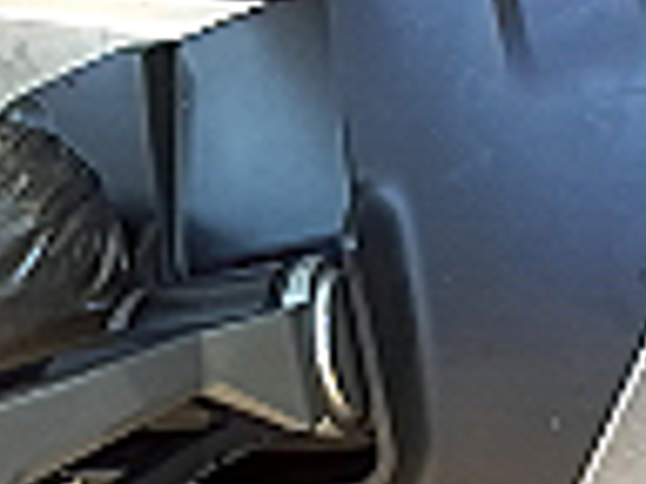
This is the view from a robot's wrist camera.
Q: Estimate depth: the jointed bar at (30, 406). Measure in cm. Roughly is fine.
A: Maybe 22 centimetres.
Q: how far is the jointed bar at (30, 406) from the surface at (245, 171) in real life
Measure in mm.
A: Estimated: 355 millimetres.
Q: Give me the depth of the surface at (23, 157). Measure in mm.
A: That's 405 millimetres.
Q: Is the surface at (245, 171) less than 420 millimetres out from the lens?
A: no
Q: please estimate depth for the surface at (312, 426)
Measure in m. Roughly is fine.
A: About 0.38 metres from the camera.
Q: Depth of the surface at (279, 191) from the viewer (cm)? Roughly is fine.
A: The surface at (279, 191) sits about 53 centimetres away.
